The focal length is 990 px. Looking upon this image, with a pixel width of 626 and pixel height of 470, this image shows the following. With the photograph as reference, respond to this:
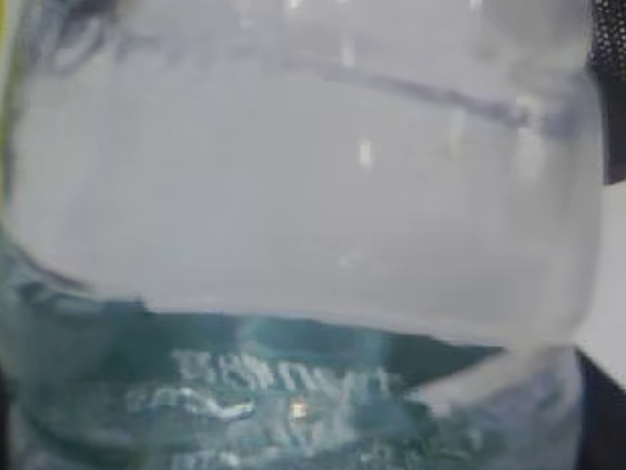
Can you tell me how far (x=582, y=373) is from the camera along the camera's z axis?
103mm

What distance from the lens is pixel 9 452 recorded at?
91 millimetres

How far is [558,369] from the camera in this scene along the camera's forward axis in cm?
10.3

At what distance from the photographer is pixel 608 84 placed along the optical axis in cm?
29.7

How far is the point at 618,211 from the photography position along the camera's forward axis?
302 millimetres

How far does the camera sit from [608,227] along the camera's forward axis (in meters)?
0.295

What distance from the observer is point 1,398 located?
0.095 metres
